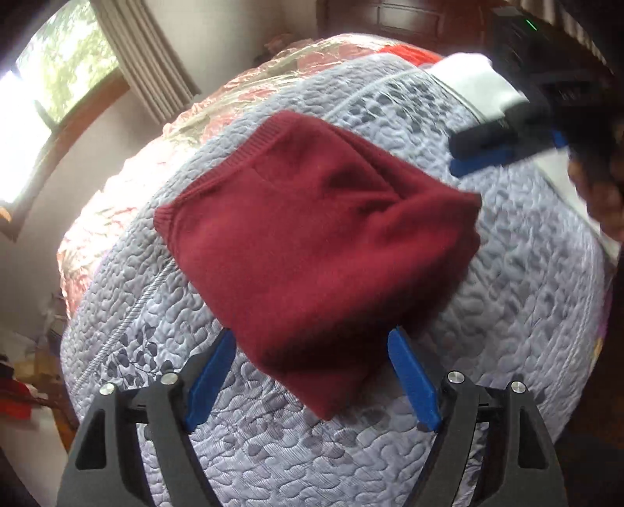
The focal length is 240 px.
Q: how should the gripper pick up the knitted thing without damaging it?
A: pinch a fold gently, don't yank
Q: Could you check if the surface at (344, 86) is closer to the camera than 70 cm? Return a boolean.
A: True
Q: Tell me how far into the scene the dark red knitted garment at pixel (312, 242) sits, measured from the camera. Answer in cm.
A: ~20.6 cm
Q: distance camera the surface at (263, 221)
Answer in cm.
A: ~22.4 cm
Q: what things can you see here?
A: a red garment, quilted bedding, a curtain, a window, gripper fingers
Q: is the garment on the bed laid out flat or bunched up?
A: it's loosely folded over and a bit bunched up.
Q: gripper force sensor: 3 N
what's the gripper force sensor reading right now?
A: 3 N
